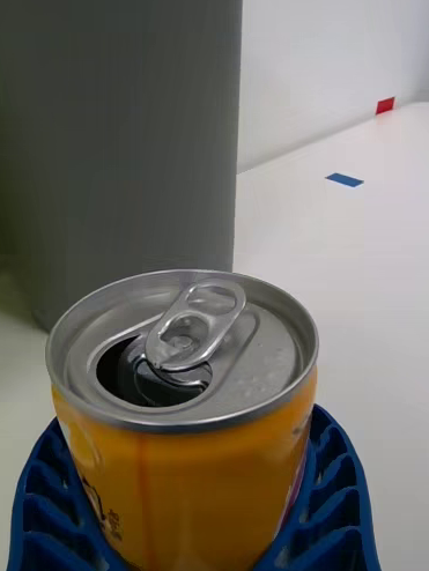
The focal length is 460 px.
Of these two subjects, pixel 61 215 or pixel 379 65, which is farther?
pixel 379 65

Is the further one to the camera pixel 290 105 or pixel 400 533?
pixel 290 105

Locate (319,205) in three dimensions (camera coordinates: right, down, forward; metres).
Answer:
(0.100, -0.077, 0.434)

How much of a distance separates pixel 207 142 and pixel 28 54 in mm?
100

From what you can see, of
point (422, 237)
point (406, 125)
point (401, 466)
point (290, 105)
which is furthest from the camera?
point (406, 125)

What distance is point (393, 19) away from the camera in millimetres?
577

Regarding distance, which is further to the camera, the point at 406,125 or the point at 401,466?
the point at 406,125

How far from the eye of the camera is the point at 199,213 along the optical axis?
0.872 feet

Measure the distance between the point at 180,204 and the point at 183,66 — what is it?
0.239ft

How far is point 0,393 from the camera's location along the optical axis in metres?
0.268

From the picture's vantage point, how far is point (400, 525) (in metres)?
0.186

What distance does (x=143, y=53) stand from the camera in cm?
19.3

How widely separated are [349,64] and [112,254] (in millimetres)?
469

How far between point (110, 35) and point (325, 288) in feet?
0.706

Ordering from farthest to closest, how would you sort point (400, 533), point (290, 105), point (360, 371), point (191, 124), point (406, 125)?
point (406, 125), point (290, 105), point (360, 371), point (191, 124), point (400, 533)

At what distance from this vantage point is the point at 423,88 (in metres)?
0.688

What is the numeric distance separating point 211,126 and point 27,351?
7.32 inches

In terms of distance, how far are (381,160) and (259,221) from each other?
0.192m

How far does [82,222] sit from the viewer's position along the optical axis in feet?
0.776

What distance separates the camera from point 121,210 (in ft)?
0.775

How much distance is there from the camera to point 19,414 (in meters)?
0.253

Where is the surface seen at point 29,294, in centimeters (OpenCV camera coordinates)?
(-12.3, 0.6, 29.8)

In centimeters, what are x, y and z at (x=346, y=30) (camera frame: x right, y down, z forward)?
(16.0, -30.9, 53.4)
